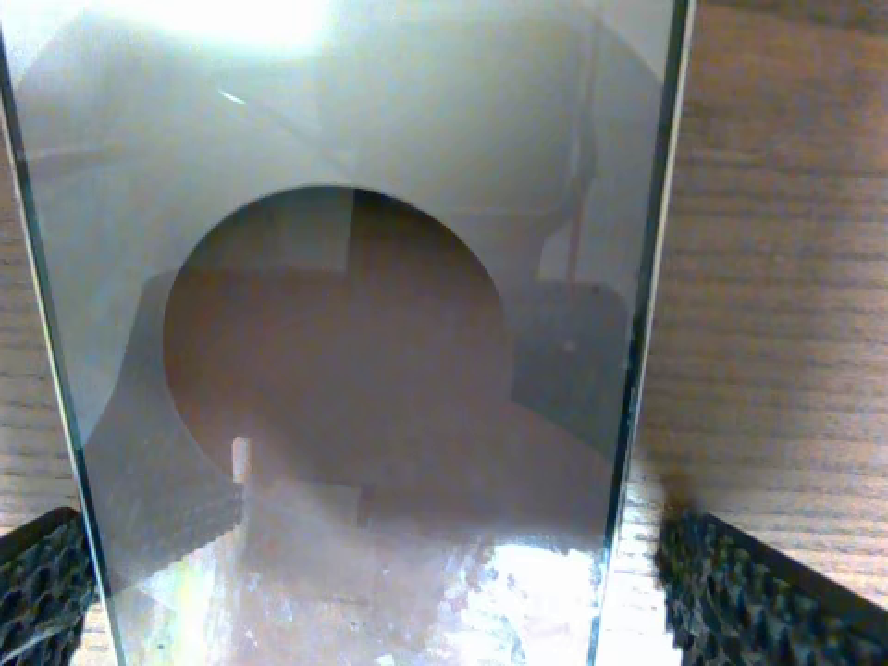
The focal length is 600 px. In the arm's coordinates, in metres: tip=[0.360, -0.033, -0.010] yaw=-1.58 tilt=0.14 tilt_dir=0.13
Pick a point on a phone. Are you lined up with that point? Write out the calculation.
Phone: pixel (341, 184)
Where the gripper would land: (379, 544)
Gap right in the image ≈ -0.006 m
Gap up in the image ≈ 0.056 m
Image right, in the arm's axes = (cos(yaw), sin(yaw)) = (cos(-1.58), sin(-1.58)) = (-0.009, -1.000)
Image up, in the arm's axes = (-sin(yaw), cos(yaw)) = (1.000, -0.009)
Move = gap right * image right + gap up * image up = -0.006 * (-0.009, -1.000) + 0.056 * (1.000, -0.009) = (0.056, 0.005) m
New position = tip + move = (0.360, -0.033) + (0.056, 0.005) = (0.416, -0.028) m
Distance to move = sqrt(0.056^2 + 0.005^2) = 0.056 m
Lined up (within 0.02 m)? 0.056 >= 0.02, so no
